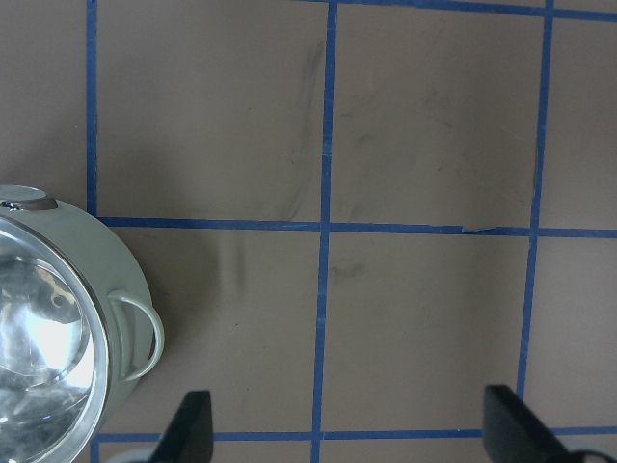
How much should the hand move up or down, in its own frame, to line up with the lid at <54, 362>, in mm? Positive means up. -85
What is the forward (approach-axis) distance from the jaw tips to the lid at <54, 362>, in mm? 244
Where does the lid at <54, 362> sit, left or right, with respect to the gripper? left
